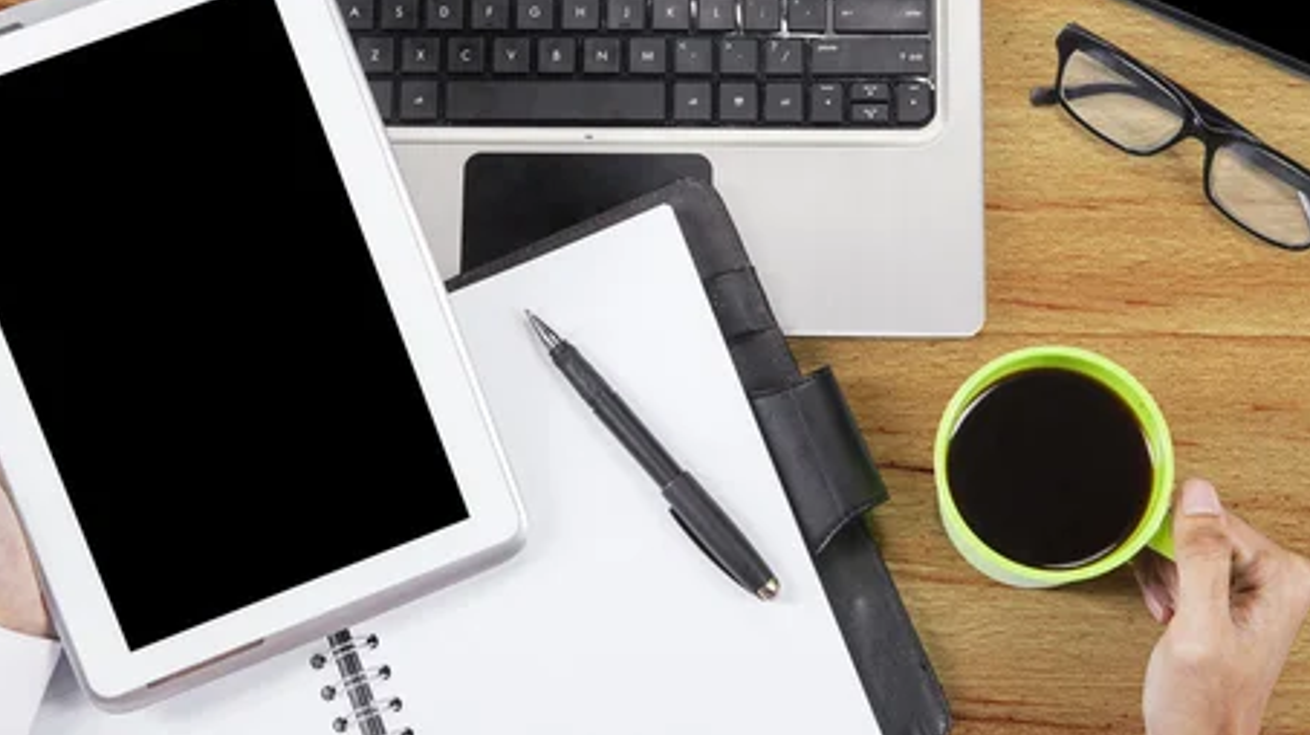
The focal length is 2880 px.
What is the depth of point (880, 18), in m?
1.16
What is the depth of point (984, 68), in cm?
116.7
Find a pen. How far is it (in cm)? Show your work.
Position in the image: (663, 470)
Opposite edges: (527, 313), (773, 597)
Size in the image = √((773 − 527)² + (597 − 313)²) = 376 px
True size ≈ 14.3 cm
Depth = focal length × true size ÷ size in the image = 2880 × 14.3 ÷ 376 = 109.5 cm
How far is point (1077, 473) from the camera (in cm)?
107.2
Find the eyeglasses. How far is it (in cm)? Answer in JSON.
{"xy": [1192, 117], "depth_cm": 113.9}
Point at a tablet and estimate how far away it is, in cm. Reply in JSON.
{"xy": [189, 311], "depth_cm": 105.4}
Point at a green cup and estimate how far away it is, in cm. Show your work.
Position in the image: (1155, 449)
Opposite edges: (1019, 585), (1100, 357)
Size in the image = √((1100 − 1019)² + (585 − 357)²) = 242 px
True size ≈ 9.0 cm
Depth = focal length × true size ÷ size in the image = 2880 × 9.0 ÷ 242 = 107.1 cm
